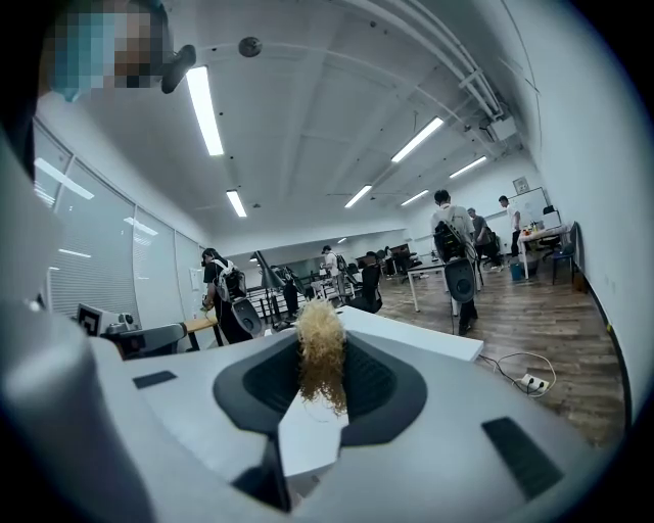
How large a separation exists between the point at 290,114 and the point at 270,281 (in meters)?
2.922

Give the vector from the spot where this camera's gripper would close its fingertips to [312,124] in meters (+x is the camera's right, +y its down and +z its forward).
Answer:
(-0.240, -2.580, 2.289)

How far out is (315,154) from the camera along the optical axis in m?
3.235

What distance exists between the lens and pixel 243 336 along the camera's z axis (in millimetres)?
1574

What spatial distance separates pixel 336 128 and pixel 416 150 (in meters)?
2.232

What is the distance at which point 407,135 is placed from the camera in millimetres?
2778

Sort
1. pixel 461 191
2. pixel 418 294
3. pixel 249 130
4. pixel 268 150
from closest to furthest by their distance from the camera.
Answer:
1. pixel 249 130
2. pixel 268 150
3. pixel 418 294
4. pixel 461 191

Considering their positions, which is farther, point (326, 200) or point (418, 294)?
point (326, 200)

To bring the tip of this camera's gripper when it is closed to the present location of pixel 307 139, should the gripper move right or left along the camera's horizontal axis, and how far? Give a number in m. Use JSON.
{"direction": "left", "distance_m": 0.369}

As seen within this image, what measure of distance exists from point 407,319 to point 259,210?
513.9cm

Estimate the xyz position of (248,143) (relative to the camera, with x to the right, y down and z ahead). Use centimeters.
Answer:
(-150.5, -223.5, 245.2)

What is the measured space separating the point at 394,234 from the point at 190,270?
716.0 cm

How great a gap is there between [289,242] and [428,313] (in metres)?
4.382

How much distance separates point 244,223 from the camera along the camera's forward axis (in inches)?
186.67

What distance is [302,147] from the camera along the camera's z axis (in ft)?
9.679

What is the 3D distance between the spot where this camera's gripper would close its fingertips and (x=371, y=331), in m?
0.632

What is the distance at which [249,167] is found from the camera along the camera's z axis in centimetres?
307.9

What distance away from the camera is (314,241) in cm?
541.6

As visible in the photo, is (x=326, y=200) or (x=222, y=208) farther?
(x=326, y=200)

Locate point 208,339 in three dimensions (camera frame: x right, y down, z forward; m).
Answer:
(-2.492, 1.782, 2.607)

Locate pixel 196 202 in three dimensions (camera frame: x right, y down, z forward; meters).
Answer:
(-3.631, -1.528, 3.483)

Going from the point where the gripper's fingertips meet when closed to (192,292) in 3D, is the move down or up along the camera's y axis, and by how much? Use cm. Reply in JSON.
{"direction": "down", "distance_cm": 69.4}

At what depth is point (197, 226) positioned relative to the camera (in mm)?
3431

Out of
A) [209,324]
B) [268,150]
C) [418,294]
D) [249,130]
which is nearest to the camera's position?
[209,324]

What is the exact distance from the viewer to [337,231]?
5.707 meters

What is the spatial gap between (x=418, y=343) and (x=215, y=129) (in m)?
2.533

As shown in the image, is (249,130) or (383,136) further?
(383,136)
